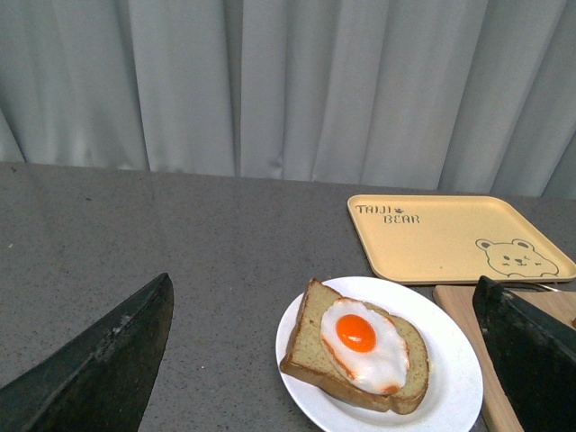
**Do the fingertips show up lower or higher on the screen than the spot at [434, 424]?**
higher

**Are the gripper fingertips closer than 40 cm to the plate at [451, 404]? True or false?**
true

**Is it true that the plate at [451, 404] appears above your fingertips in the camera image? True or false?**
false

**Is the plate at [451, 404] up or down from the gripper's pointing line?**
down

